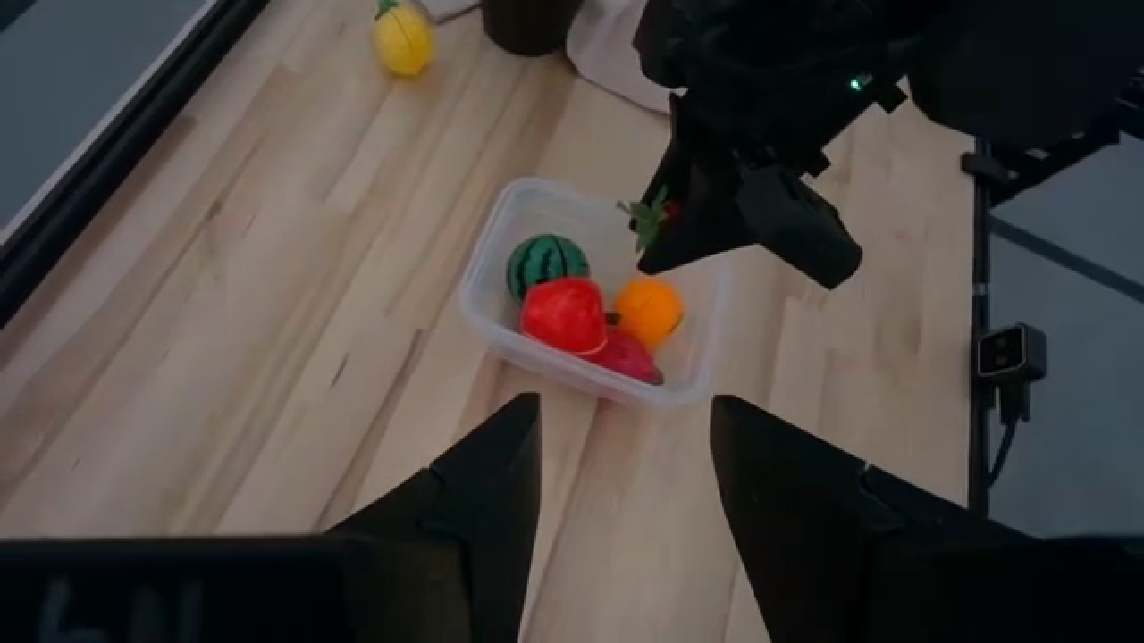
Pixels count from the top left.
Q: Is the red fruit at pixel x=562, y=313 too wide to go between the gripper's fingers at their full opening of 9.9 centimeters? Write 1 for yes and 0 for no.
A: 0
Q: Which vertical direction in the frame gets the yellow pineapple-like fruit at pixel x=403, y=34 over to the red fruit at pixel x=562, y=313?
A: down
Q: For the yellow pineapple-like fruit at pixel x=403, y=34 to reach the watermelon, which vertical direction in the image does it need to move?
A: down
